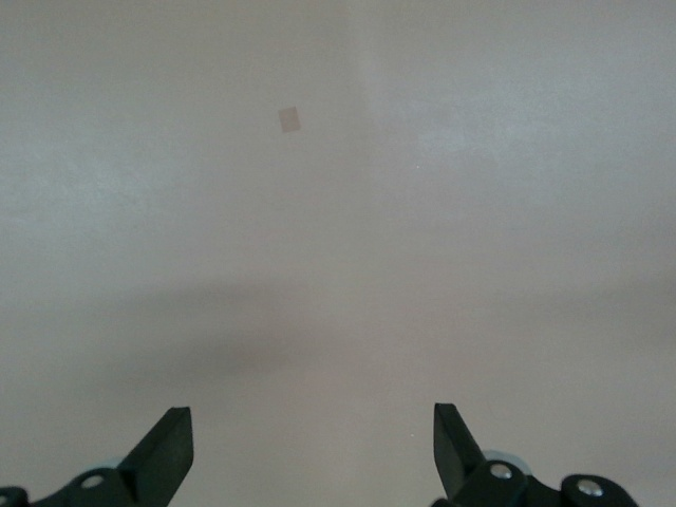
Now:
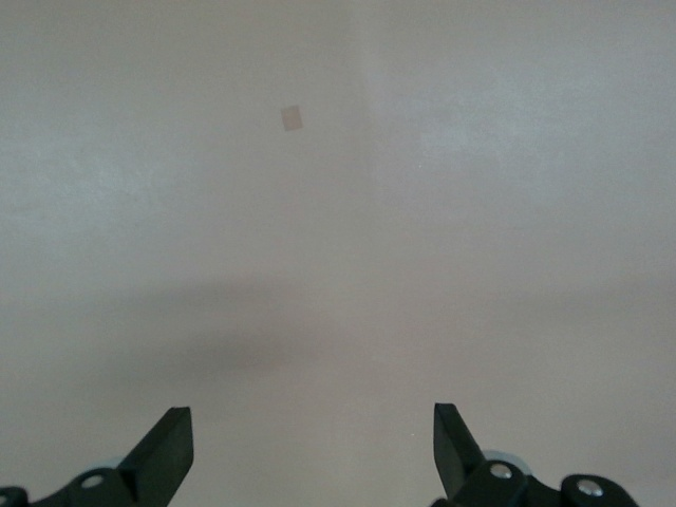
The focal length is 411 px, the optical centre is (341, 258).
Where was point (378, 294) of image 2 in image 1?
[377, 295]
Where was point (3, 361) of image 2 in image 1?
[2, 364]
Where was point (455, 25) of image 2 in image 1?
[452, 27]
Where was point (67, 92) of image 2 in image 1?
[65, 95]
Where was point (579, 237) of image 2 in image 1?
[577, 237]
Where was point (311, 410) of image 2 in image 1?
[310, 411]
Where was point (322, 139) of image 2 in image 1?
[320, 141]
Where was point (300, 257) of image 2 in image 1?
[298, 258]
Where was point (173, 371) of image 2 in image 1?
[172, 372]
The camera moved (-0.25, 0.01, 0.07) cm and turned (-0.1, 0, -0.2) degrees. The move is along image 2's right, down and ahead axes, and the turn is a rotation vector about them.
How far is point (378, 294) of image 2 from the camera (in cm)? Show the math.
In image 1: (377, 295)
Lens distortion: small
Without the rotation = (377, 295) rotated by (0.1, 0, 0.2) degrees = (377, 294)
Shift in x = 377 - 378 = -1 px, too small to triangulate
Depth ≈ 56.4 cm
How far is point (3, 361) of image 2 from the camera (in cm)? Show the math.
In image 1: (2, 364)
Lens distortion: small
Without the rotation = (2, 364) rotated by (0.1, 0, 0.2) degrees = (2, 362)
Shift in x = 2 - 3 = -1 px, too small to triangulate
Depth ≈ 58.1 cm
